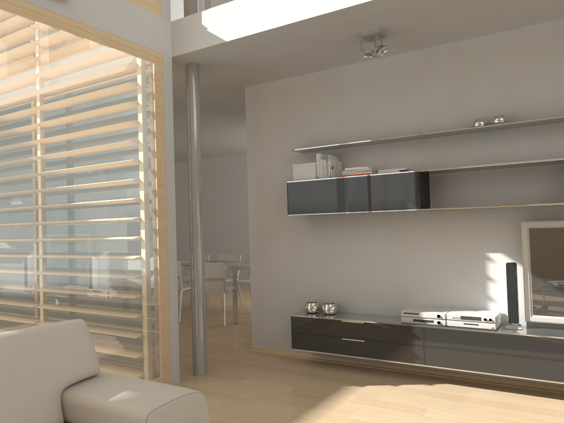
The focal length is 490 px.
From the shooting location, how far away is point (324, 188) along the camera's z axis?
422 centimetres

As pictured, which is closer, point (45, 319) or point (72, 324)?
point (72, 324)

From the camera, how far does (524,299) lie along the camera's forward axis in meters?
3.66

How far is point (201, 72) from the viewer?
14.8 feet

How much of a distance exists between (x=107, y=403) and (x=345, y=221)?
112 inches

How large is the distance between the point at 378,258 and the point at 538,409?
63.6 inches

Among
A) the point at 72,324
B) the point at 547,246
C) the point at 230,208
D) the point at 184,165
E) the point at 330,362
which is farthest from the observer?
the point at 184,165

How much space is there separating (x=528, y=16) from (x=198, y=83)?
2621 mm

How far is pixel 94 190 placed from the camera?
339 centimetres

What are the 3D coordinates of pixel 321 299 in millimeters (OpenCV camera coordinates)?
(373, 825, 4559)

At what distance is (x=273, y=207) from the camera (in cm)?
485

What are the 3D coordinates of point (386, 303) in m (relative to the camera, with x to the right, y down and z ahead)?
(0.90, 0.80, 4.23)

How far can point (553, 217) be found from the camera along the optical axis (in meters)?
3.56

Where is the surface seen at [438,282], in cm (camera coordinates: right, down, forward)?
(128, 58, 400)

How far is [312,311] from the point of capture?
4408 millimetres

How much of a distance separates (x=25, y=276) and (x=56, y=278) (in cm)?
21

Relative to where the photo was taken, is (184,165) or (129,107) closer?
(129,107)

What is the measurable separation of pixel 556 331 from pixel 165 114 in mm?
3368

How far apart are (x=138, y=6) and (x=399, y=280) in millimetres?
3063

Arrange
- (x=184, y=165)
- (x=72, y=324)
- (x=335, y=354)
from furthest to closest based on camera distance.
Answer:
(x=184, y=165), (x=335, y=354), (x=72, y=324)

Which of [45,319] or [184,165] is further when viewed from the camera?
[184,165]

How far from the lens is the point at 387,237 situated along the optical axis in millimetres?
4225

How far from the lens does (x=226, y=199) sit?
32.7ft
